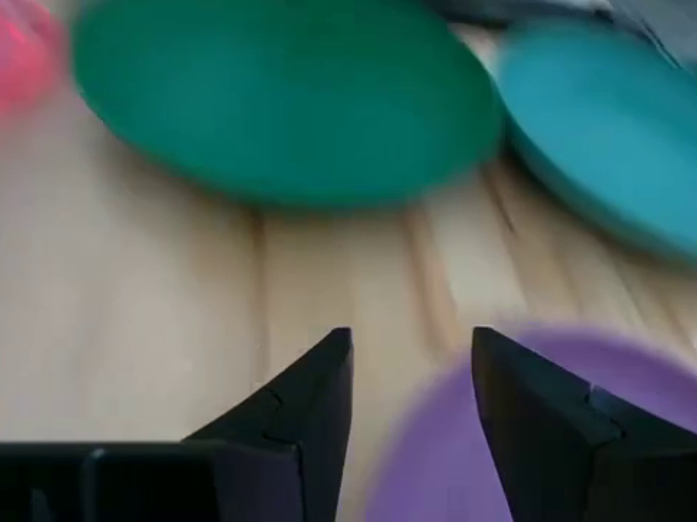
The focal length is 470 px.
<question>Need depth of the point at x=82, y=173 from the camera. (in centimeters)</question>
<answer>approx. 25.0 cm</answer>
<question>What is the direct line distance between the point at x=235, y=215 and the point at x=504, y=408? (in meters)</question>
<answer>approx. 0.195 m</answer>
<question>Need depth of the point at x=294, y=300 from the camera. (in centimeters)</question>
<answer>approx. 22.5 cm</answer>
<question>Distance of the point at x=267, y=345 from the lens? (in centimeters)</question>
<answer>approx. 20.8 cm</answer>
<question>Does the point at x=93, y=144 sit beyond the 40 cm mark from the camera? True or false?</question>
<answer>false</answer>
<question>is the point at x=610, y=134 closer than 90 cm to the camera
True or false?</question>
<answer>true</answer>
